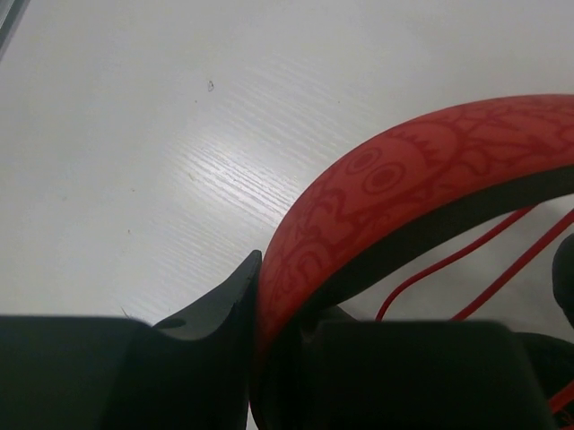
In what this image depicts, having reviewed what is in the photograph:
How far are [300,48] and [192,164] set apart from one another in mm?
107

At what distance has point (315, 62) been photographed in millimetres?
234

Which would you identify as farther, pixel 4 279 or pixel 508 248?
pixel 4 279

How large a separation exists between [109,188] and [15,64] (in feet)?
0.398

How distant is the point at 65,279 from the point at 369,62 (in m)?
0.261

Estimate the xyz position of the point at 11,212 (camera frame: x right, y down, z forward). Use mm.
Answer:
(-204, -4, 258)

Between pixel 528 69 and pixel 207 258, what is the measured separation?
240mm

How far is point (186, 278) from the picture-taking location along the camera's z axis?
0.792ft

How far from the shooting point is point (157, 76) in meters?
0.247

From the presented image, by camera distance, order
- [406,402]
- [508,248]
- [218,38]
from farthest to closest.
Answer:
[218,38] → [508,248] → [406,402]

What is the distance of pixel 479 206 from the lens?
6.3 cm

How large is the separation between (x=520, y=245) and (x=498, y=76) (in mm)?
108

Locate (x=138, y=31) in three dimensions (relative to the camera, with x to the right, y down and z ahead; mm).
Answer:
(-106, -133, 249)

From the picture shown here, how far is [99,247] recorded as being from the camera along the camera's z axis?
24.9 centimetres

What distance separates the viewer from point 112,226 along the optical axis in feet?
0.815

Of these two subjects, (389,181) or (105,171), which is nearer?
(389,181)

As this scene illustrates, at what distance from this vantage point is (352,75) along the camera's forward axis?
0.759ft

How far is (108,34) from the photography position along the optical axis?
0.252m

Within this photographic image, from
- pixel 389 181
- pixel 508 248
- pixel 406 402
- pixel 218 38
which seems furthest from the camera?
pixel 218 38

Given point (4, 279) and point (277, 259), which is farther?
point (4, 279)

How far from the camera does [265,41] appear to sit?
238mm

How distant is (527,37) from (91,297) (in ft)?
1.110

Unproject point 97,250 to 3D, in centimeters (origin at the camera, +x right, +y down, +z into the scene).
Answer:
(-13.5, 2.3, 24.9)
